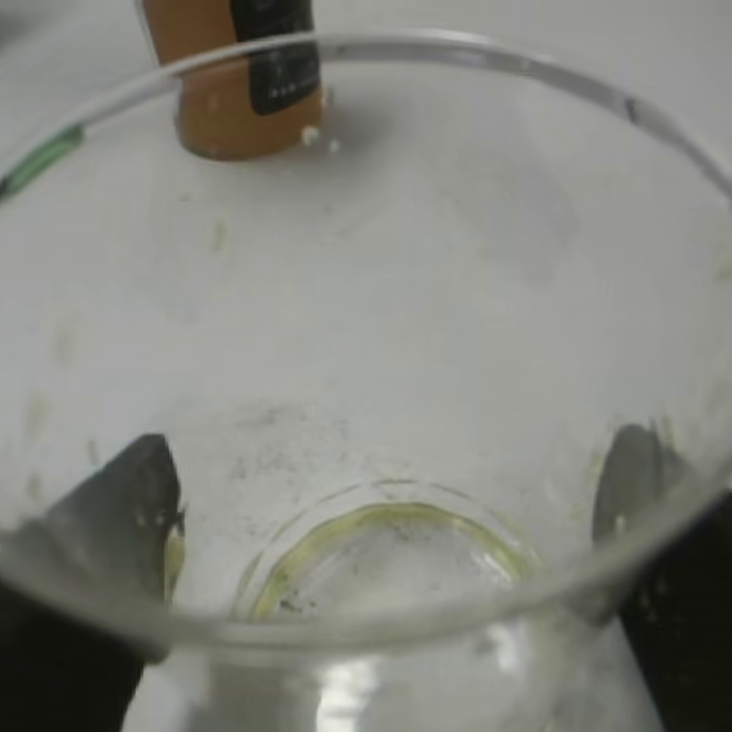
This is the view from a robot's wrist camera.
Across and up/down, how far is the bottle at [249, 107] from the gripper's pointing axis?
left: 4.0cm and up: 4.4cm
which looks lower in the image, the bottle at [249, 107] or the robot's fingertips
the robot's fingertips
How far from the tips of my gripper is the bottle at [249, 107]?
14.4cm
